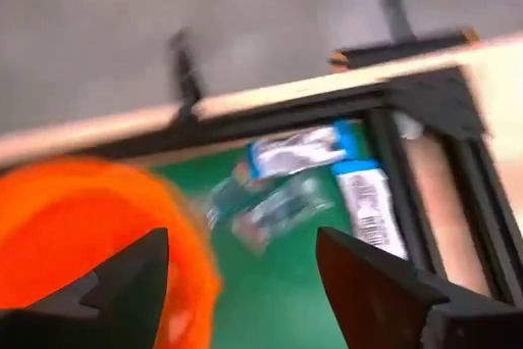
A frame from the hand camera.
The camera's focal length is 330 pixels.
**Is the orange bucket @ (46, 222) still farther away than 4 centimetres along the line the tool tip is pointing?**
Yes.

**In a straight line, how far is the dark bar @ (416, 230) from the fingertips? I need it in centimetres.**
~19.0 centimetres.

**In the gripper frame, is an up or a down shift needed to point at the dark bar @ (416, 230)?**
Down.

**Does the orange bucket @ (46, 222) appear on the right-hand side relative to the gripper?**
No.

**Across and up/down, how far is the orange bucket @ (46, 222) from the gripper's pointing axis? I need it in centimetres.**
10.7 centimetres left, 3.0 centimetres down.

